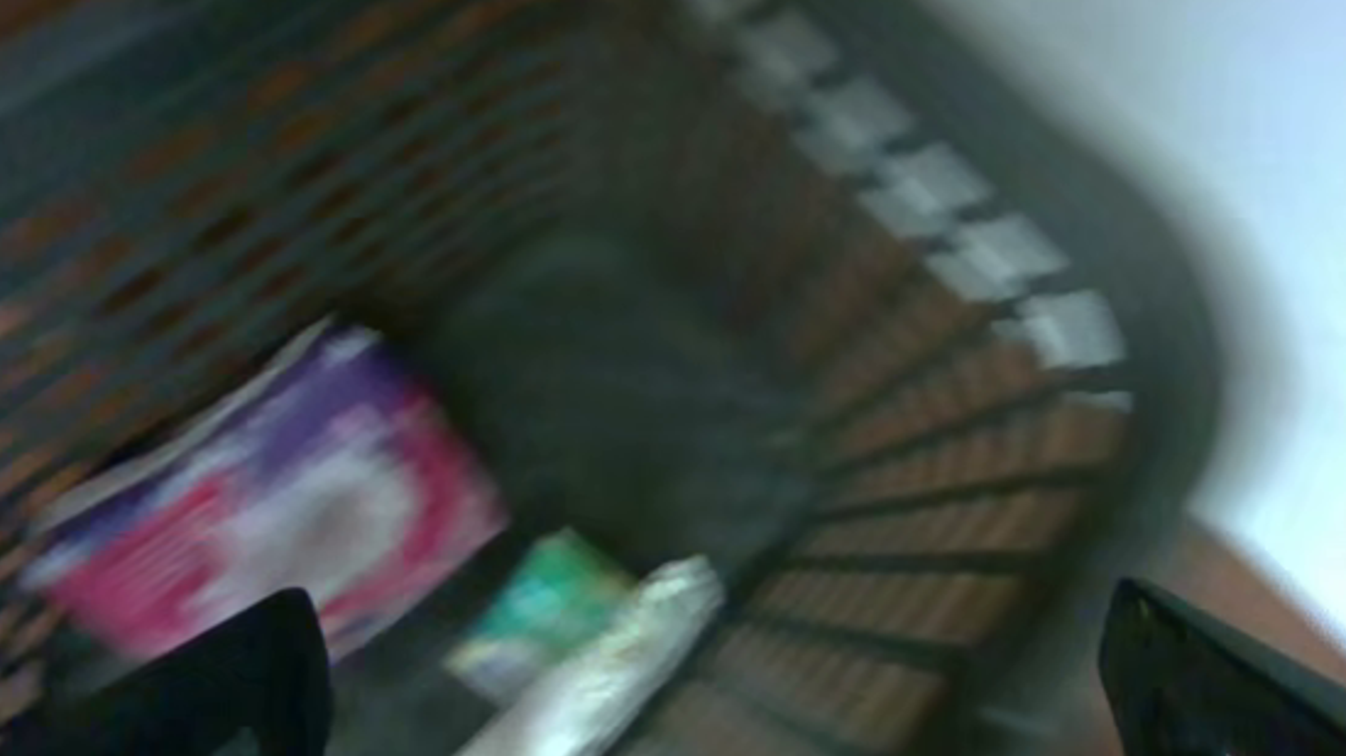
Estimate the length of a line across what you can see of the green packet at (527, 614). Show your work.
Physical span ≈ 4.4 cm
Edge pixels: (500, 593), (574, 650)
Apparent span = √((574 − 500)² + (650 − 593)²) = 93 px
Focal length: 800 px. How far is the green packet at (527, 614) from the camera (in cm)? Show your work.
Distance from the camera = focal length × physical span ÷ apparent span = 800 × 4.4 ÷ 93 = 37.8 cm
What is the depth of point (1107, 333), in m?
0.251
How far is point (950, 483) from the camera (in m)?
0.320
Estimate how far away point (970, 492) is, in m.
0.299
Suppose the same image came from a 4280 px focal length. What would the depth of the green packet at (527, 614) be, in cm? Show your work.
Distance from the camera = focal length × physical span ÷ apparent span = 4280 × 4.4 ÷ 93 = 202.5 cm
